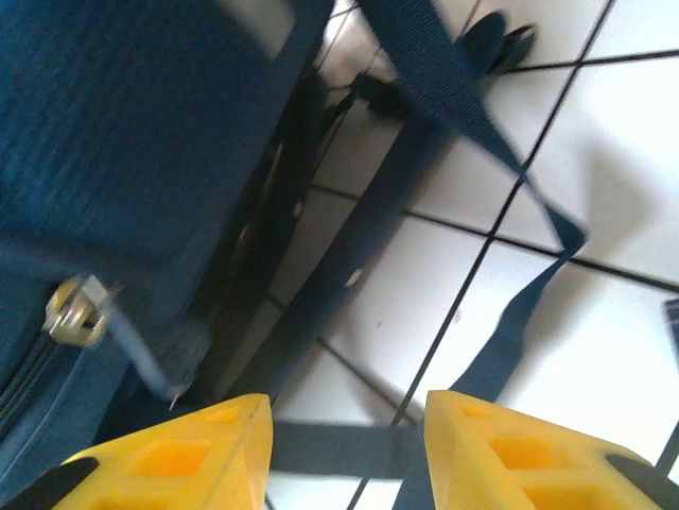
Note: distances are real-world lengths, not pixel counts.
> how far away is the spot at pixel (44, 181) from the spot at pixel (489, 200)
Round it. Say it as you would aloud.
Twenty centimetres
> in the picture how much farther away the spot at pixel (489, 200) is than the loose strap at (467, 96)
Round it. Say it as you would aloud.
Eight centimetres
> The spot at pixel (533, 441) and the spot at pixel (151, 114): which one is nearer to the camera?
The spot at pixel (533, 441)
